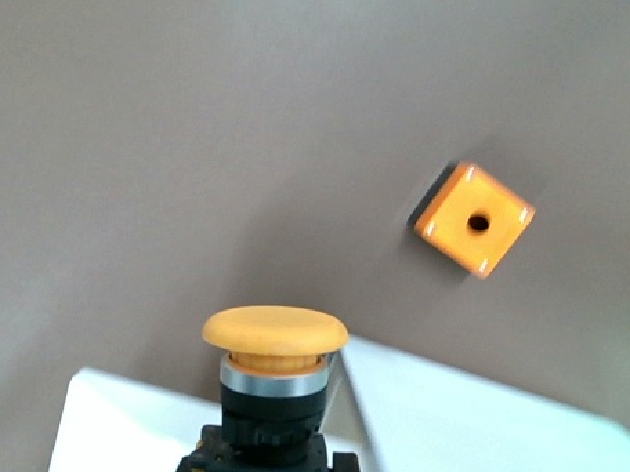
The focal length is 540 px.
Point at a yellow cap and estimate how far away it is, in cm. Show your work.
Pixel: (274, 331)
Endpoints: (207, 340), (346, 340)
Size in the image = 346 - 207 = 139 px
Physical size ≈ 3.7 cm
Depth = focal length · physical size / size in the image = 540 · 3.7 / 139 = 14.4 cm
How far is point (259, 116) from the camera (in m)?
0.512
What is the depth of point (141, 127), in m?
0.510
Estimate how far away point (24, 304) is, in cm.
55.6
